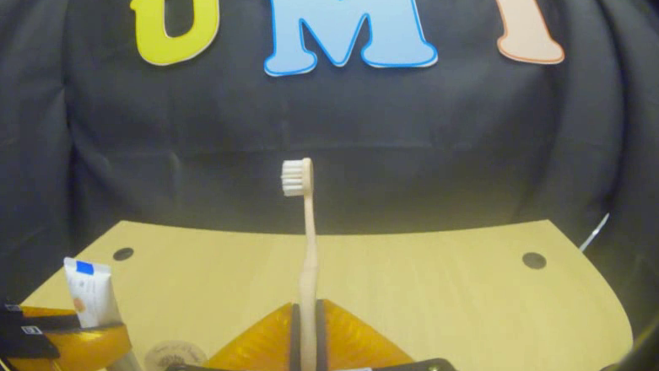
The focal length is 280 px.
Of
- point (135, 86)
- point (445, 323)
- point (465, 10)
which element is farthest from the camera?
point (135, 86)

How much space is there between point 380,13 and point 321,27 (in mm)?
125

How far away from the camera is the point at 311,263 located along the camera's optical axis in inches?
6.22

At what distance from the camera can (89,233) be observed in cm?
62.5

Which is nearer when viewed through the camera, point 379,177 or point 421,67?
point 421,67

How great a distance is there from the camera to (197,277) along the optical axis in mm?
427

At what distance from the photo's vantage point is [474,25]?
0.395m

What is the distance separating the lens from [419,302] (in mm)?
367

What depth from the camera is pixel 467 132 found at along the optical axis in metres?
0.489

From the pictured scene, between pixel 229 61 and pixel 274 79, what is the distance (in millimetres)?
125

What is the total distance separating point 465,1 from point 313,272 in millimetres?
609

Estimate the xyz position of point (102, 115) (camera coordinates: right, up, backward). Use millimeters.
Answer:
(-709, 247, -602)

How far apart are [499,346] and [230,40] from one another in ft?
2.631

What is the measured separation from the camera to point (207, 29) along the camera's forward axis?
1.592 feet

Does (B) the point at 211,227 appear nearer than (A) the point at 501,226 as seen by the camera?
No

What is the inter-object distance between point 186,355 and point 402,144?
21.99 inches

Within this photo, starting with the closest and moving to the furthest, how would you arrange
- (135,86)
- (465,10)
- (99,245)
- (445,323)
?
(445,323), (465,10), (99,245), (135,86)

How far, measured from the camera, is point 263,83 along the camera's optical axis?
1.717 feet

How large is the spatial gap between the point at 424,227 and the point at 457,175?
15.2 centimetres

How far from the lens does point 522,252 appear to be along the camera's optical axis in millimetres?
428

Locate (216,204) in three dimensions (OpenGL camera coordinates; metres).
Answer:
(-0.291, -0.058, -0.657)

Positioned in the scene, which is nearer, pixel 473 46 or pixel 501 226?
pixel 473 46

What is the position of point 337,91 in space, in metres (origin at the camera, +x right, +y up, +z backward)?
(0.018, 0.210, -0.507)
